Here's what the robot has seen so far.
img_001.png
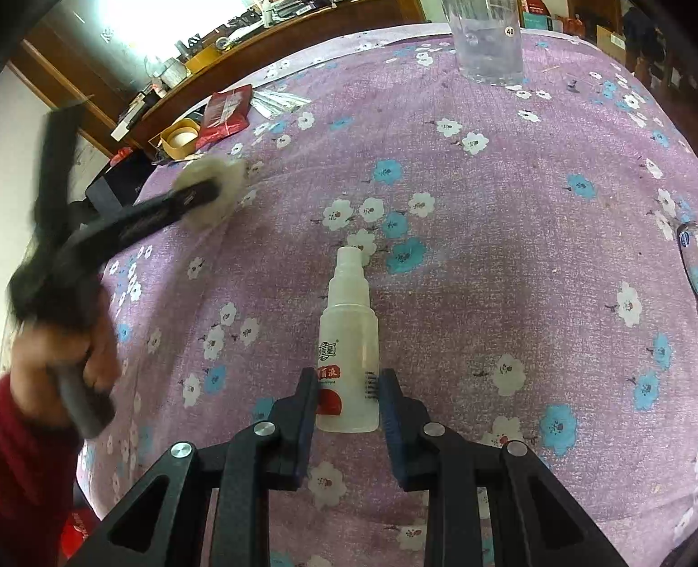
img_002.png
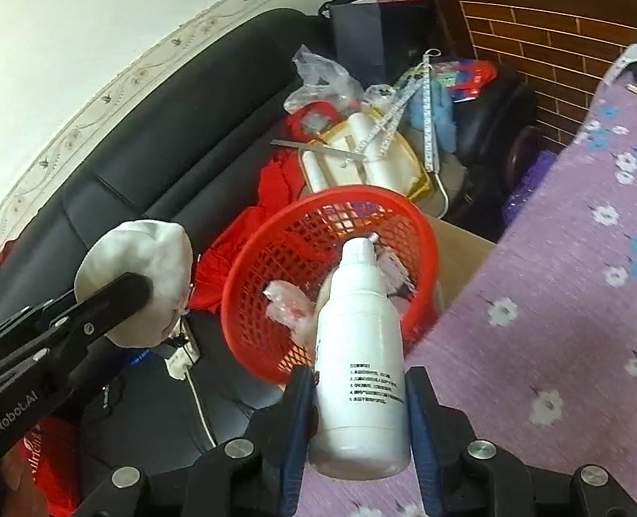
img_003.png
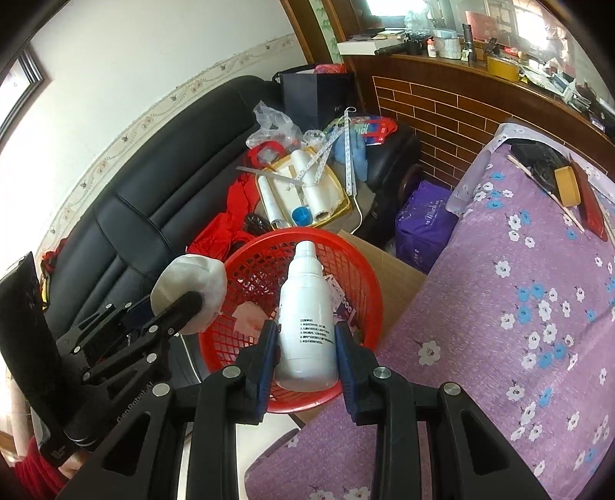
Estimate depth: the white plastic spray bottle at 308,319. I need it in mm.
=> Roughly 108mm.
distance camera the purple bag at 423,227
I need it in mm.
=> About 808mm from the camera.
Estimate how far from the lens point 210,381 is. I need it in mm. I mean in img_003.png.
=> Around 70mm.
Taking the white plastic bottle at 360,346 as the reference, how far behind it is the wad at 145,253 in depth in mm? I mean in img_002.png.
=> Just about 62mm.
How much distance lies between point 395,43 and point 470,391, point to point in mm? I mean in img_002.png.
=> Around 1014mm, point to point.
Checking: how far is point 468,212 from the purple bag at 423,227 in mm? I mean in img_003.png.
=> Somewhere around 601mm.
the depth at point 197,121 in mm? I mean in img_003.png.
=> 781mm.
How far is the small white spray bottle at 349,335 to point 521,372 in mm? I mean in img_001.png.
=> Roughly 89mm.
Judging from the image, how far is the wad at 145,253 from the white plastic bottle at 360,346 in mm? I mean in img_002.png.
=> Roughly 119mm.
